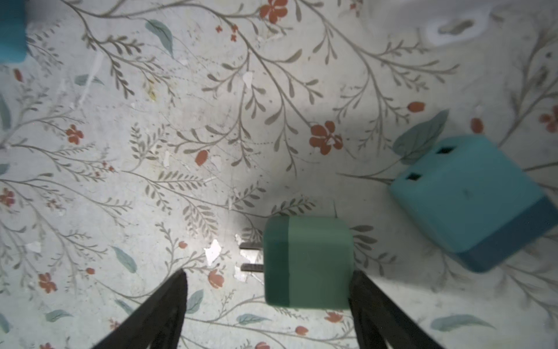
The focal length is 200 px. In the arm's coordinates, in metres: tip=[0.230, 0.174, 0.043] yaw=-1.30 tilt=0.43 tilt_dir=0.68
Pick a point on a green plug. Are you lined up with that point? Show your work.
Green plug: pixel (308, 262)
Spot straight below the gripper: (268, 274)
Gap right in the image ≈ 0.020 m
Gap up in the image ≈ 0.007 m
Image right, in the arm's axes = (cos(yaw), sin(yaw)) = (cos(-1.30), sin(-1.30)) = (0.267, -0.964)
Image up, in the arm's axes = (-sin(yaw), cos(yaw)) = (0.964, 0.267)
Move = gap right · image right + gap up · image up = 0.020 · (0.267, -0.964) + 0.007 · (0.964, 0.267) = (0.012, -0.017) m
Target = tip + move = (0.230, 0.174) + (0.012, -0.017) = (0.242, 0.157) m
Distance to move = √(0.012² + (-0.017)²) = 0.021 m
Lined up (within 0.02 m)? 0.021 ≥ 0.02, so no
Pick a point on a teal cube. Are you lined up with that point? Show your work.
Teal cube: pixel (471, 199)
Spot straight below the gripper: (268, 274)
Gap right in the image ≈ 0.087 m
Gap up in the image ≈ 0.039 m
Image right, in the arm's axes = (cos(yaw), sin(yaw)) = (cos(-1.30), sin(-1.30)) = (0.267, -0.964)
Image up, in the arm's axes = (-sin(yaw), cos(yaw)) = (0.964, 0.267)
Move = gap right · image right + gap up · image up = 0.087 · (0.267, -0.964) + 0.039 · (0.964, 0.267) = (0.061, -0.073) m
Target = tip + move = (0.230, 0.174) + (0.061, -0.073) = (0.291, 0.101) m
Distance to move = √(0.061² + (-0.073)²) = 0.095 m
Lined up (within 0.02 m)? 0.095 ≥ 0.02, so no
